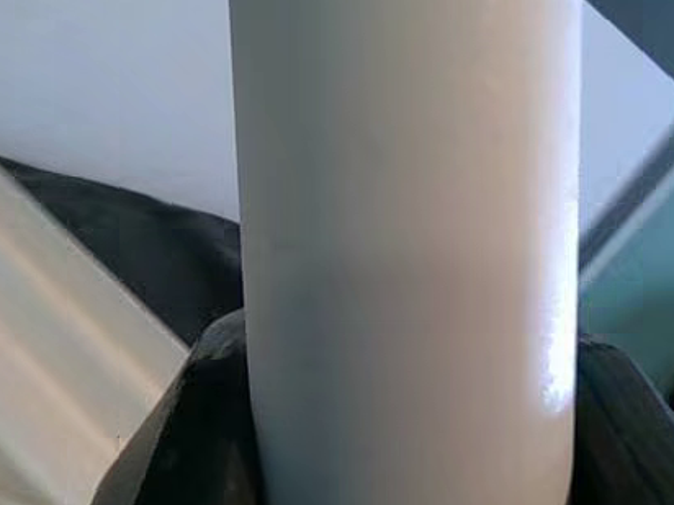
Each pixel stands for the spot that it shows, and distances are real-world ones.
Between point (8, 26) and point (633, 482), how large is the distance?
47.6cm

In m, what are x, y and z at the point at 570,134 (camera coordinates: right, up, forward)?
(0.022, 0.011, 0.063)

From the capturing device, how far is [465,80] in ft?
0.19

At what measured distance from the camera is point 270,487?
2.43 inches

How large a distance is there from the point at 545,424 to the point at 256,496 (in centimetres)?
2.8

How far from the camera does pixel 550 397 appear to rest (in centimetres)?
6.0

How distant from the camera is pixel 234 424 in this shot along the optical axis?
63 mm

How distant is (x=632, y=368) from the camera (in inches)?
2.75

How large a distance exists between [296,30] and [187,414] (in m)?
0.04

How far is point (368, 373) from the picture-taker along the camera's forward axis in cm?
5.7

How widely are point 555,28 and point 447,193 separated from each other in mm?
19

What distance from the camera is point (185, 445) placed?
2.34 inches

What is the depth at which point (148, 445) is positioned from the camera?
0.06 meters

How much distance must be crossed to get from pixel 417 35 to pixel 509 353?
28 millimetres

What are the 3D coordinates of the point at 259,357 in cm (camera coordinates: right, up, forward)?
(-0.7, -1.0, 6.3)

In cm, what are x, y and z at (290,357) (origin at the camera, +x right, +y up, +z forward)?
(-0.4, -1.0, 6.0)

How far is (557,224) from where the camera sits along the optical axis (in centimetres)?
6.1
